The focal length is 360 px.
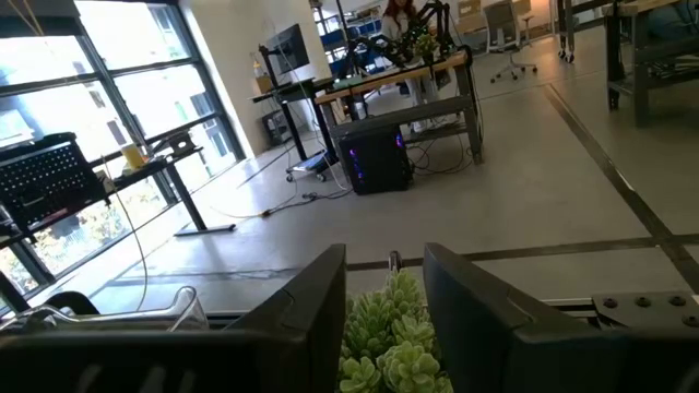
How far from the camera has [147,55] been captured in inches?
155.68

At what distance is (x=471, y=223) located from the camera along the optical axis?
6.543 feet

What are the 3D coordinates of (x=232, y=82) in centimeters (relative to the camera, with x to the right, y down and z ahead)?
(-158.4, -149.8, 457.1)

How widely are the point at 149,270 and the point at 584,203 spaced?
2.91m

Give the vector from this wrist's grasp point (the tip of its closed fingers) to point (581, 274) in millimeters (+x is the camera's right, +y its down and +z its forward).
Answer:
(907, 291, 1309)

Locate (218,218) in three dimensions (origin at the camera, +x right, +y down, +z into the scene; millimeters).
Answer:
(-1213, 188, 3168)

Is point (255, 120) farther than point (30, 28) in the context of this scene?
Yes

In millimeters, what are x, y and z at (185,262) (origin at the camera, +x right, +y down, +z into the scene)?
(-1233, 471, 2567)

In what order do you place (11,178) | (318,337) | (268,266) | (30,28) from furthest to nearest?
(30,28) → (268,266) → (11,178) → (318,337)

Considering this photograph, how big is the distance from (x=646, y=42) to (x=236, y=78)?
420.4 cm

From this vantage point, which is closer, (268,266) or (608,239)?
(608,239)

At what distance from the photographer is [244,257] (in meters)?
2.38

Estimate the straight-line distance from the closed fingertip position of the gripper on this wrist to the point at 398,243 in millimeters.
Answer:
1943

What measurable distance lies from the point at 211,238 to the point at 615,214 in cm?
267.5

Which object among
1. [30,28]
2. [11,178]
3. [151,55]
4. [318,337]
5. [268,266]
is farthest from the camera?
[151,55]

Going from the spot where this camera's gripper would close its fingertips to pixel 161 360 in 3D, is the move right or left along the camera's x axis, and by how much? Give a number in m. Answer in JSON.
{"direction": "left", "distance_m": 0.030}

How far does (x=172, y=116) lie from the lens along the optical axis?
4150 millimetres

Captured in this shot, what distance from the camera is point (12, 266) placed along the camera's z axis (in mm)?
2615

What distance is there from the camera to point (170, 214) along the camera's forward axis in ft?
12.03

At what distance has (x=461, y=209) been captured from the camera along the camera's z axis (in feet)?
7.12

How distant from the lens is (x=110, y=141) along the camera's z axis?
3465mm

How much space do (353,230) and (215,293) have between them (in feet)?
2.98

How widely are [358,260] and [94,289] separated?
6.576ft

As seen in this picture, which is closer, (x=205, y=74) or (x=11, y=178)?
(x=11, y=178)

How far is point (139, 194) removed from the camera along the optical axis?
3.60 meters

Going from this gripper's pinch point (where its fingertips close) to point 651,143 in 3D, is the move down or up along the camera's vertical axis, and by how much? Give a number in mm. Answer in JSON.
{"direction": "up", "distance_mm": 357}

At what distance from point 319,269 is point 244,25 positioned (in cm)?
536.3
